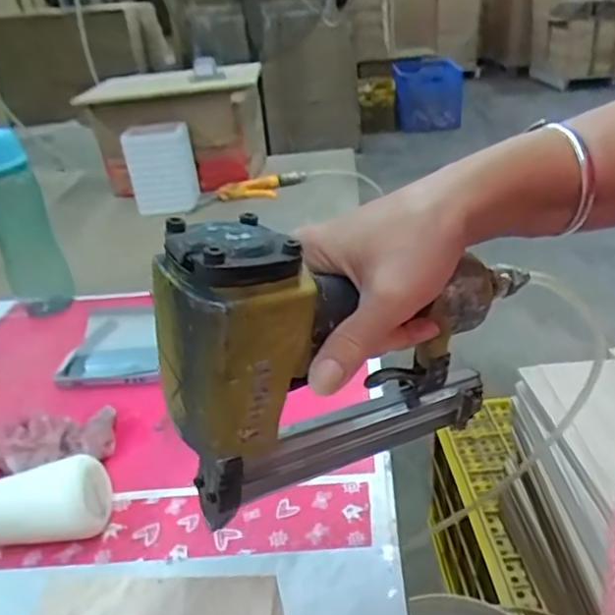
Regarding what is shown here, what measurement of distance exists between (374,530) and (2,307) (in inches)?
27.10

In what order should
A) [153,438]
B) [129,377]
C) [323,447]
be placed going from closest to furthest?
[323,447]
[153,438]
[129,377]

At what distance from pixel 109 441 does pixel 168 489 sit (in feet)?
0.315

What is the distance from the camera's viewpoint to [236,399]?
26.7 centimetres

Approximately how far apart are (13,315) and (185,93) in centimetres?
58.1

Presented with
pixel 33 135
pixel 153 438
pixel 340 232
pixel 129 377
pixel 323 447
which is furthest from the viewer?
pixel 33 135

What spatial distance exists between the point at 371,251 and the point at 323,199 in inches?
41.70

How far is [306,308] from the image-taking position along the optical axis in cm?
27.0

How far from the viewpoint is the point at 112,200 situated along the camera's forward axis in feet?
4.415

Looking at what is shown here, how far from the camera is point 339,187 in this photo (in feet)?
4.443

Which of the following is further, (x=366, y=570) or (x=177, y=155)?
(x=177, y=155)

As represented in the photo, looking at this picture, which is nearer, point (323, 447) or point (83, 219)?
point (323, 447)

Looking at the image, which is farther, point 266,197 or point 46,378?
point 266,197

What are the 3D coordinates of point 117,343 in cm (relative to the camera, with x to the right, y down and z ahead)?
(-23.4, 4.6, 76.7)

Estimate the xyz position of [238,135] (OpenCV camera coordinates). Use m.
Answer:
(-0.144, -0.361, 1.334)

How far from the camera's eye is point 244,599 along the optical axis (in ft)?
1.009

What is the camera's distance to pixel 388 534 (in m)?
0.451

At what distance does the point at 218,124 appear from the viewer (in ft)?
4.232

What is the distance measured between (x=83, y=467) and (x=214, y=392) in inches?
11.26

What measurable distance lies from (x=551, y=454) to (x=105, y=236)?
3.211 ft

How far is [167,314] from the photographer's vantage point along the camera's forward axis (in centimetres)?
26.4

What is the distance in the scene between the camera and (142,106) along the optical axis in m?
1.261

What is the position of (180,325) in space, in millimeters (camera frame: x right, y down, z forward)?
(-52, 8, 257)
